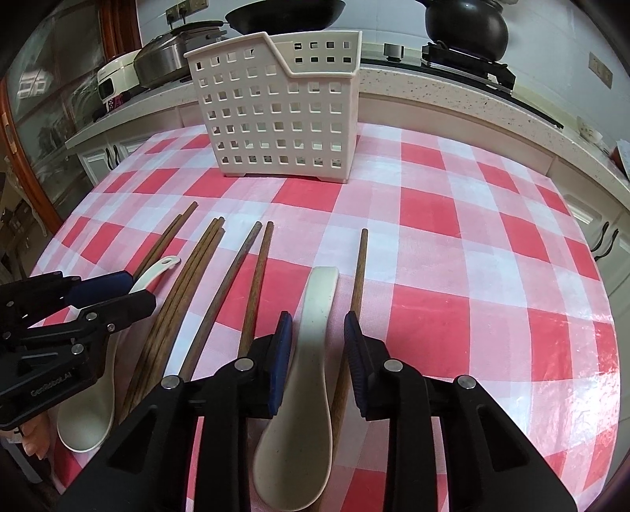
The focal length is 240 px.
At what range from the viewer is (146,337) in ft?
0.44

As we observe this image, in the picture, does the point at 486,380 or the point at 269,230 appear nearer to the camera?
the point at 486,380

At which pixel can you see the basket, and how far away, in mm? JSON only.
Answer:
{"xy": [276, 118], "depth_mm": 183}

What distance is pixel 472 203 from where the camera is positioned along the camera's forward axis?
0.21m

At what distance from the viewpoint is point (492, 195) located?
8.48 inches

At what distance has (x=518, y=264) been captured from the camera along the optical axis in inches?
6.19

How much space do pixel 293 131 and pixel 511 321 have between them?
0.23m

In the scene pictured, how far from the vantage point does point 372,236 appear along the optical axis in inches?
7.17

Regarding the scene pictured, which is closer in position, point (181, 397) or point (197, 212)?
point (181, 397)

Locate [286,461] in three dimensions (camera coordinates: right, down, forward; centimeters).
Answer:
(-1.4, 9.2, 8.2)

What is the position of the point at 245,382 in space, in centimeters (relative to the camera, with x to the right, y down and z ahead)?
(-2.3, 4.0, 6.9)

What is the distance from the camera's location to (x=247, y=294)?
155 mm

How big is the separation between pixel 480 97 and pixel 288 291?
347 mm

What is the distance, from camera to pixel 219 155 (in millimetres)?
225

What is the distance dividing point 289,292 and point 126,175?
1.243 feet

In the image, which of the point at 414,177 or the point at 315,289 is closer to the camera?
the point at 315,289

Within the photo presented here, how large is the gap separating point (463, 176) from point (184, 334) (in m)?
0.32

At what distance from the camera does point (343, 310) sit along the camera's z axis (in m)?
0.14
